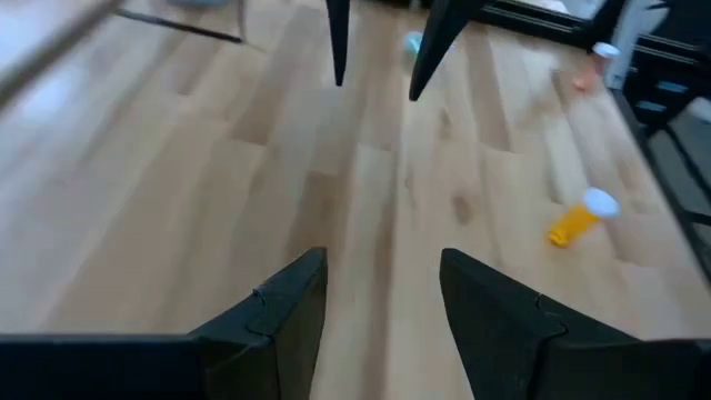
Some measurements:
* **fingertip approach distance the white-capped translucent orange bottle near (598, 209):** 18.1 centimetres
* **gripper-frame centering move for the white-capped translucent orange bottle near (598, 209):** Right: 18.9 centimetres / down: 5.1 centimetres
